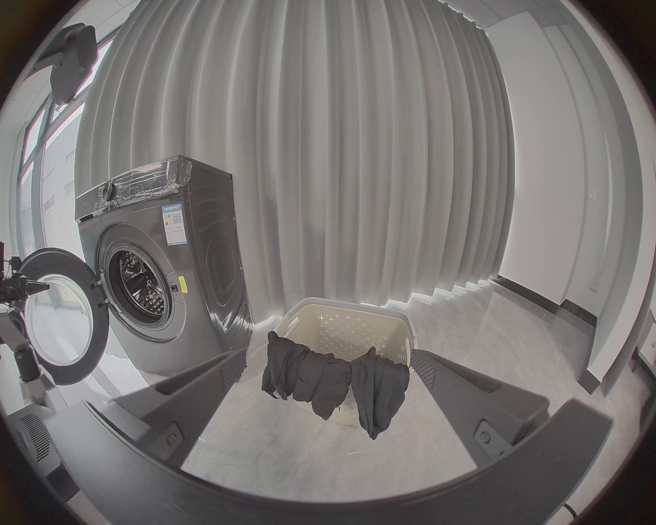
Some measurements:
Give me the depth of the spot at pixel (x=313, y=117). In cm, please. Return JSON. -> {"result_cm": 72.3}
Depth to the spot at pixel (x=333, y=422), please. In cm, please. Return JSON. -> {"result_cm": 48.3}
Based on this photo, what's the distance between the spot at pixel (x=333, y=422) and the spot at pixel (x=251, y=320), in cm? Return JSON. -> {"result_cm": 68.3}
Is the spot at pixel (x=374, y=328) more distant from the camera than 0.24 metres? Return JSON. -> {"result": true}
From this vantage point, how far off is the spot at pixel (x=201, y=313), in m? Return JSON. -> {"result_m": 0.472}
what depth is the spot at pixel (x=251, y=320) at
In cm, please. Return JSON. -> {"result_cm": 94.0}
